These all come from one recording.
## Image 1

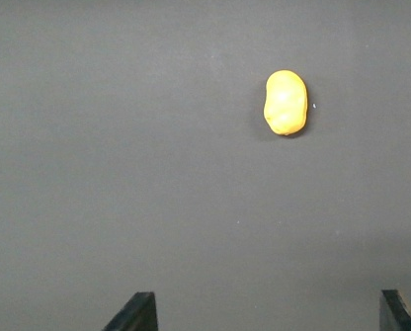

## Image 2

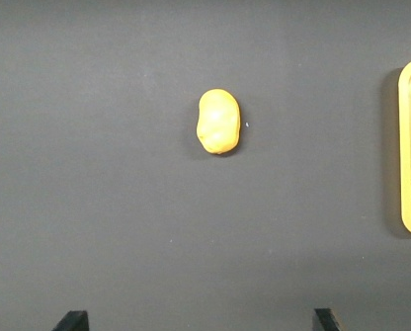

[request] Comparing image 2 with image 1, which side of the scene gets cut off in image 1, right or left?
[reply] Right.
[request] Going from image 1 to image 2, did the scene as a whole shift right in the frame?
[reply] No.
